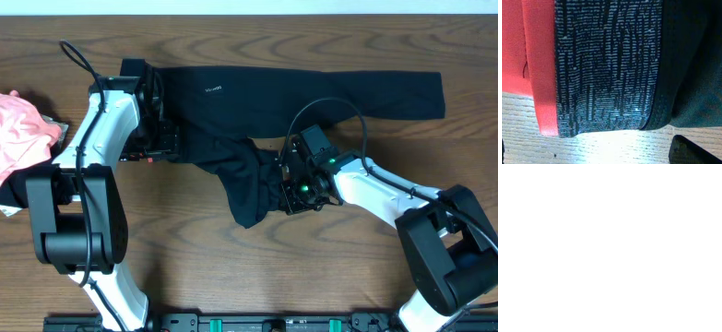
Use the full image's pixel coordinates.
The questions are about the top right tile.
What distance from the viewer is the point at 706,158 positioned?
0.077m

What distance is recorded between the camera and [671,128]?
0.161 metres

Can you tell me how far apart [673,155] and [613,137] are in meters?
0.069

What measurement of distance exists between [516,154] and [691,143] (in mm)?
132

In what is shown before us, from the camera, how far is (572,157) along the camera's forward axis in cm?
16.8

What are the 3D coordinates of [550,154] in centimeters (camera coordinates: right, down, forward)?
(-4.7, 5.6, 16.4)

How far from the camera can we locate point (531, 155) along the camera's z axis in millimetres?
164

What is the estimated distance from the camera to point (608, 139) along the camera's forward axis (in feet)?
0.530

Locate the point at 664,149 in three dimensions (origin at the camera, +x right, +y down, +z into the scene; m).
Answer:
(0.039, 0.050, 0.170)

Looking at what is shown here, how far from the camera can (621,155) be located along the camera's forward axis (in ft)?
0.559

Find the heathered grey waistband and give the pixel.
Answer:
[605, 44]

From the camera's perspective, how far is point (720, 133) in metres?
0.167

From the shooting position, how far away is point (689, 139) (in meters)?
0.167
